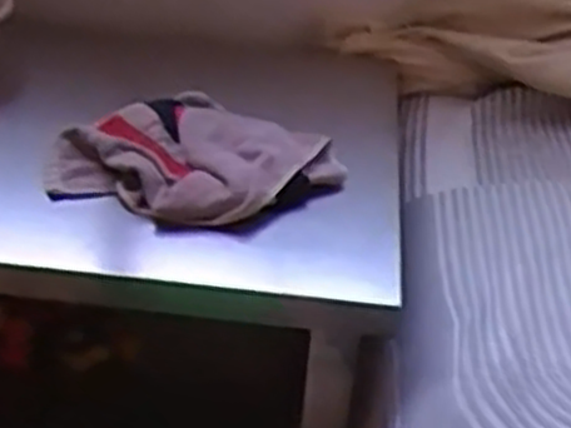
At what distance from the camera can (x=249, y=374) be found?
53.76 inches

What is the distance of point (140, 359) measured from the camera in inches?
51.73

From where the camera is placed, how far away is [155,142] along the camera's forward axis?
1164 millimetres

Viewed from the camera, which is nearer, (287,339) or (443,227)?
(443,227)

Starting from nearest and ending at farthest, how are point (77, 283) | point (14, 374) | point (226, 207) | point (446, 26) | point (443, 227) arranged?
point (77, 283) < point (226, 207) < point (443, 227) < point (14, 374) < point (446, 26)

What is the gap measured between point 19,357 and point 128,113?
0.35 metres

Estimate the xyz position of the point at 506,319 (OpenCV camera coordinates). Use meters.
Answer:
(0.216, 0.104, 0.963)

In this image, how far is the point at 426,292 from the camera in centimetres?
100.5

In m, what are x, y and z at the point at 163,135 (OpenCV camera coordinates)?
(-0.144, -0.093, 1.170)

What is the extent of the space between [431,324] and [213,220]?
245 millimetres

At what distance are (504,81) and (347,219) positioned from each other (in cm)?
44.3

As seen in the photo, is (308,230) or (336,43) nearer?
(308,230)

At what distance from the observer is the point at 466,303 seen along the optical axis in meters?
0.99

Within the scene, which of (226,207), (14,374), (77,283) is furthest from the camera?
(14,374)

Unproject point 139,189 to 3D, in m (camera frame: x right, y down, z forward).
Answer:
(-0.157, -0.026, 1.059)

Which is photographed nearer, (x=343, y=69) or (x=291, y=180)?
(x=291, y=180)

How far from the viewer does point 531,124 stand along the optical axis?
1.35 m

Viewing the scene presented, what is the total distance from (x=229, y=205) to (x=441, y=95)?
53.3 centimetres

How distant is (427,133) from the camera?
4.437ft

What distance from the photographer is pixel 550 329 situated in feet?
3.13

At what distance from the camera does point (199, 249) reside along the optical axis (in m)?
1.03

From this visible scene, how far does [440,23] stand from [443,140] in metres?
0.26

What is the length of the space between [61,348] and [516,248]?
0.58 meters
